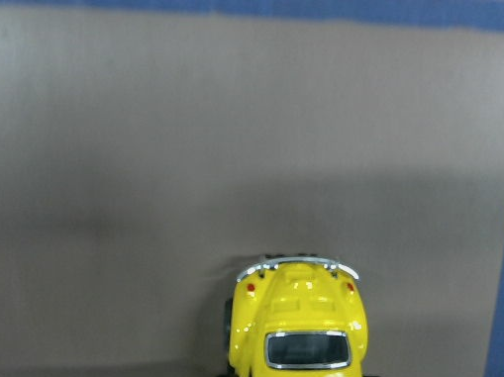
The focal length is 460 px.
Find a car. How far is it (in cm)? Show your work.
Pixel: (297, 336)
Endpoints: (229, 365), (360, 365)
Size in the image = 360 − 229 = 131 px
True size ≈ 4.3 cm
Depth = focal length × true size ÷ size in the image = 460 × 4.3 ÷ 131 = 15.1 cm
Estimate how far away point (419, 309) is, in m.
0.180
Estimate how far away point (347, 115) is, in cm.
15.9
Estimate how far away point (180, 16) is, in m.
0.148
